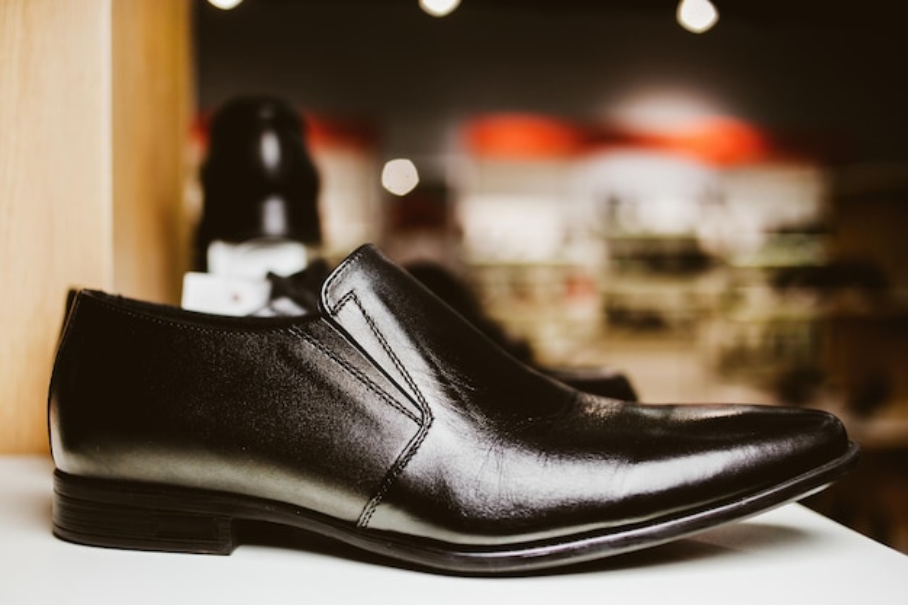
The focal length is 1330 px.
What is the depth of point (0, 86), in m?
0.694
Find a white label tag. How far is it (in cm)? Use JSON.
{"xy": [225, 293], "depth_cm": 63.2}
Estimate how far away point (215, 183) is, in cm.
75.7
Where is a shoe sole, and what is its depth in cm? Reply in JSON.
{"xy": [221, 525], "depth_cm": 51.2}
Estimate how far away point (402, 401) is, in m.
0.502
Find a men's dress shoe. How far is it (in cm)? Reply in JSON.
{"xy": [392, 438], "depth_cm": 49.9}
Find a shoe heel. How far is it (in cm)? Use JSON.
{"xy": [137, 518], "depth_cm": 51.7}
